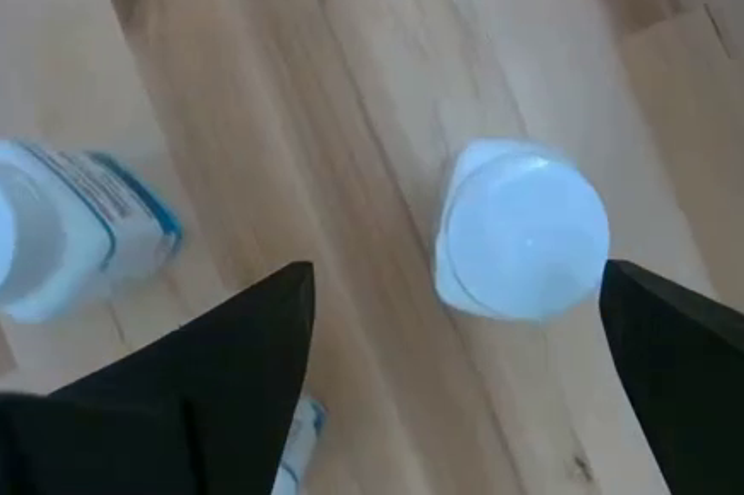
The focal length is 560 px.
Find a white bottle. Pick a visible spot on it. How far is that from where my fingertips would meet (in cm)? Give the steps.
Where the fingertips would meet: pixel (466, 288), depth ≈ 10.9 cm
White bottle: pixel (11, 229), depth ≈ 13.2 cm
Forward = object depth − fingertip depth = 13.2 − 10.9 = 2.3 cm
Right of the fingertips ≈ -10.7 cm
Down from the fingertips ≈ -1.0 cm
Distance = √(forward² + right² + down²) = √(2.3² + (-10.7)² + (-1.0)²) = 11.0 cm
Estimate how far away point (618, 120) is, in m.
0.214
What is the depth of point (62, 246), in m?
0.148
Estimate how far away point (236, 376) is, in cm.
7.0
